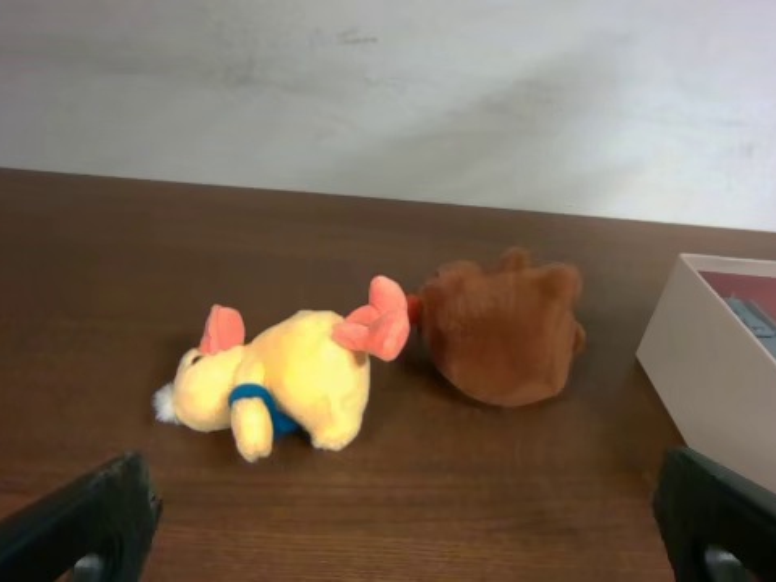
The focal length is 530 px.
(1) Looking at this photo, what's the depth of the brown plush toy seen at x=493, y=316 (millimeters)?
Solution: 328
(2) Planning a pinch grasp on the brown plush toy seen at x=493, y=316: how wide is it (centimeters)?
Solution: 9.4
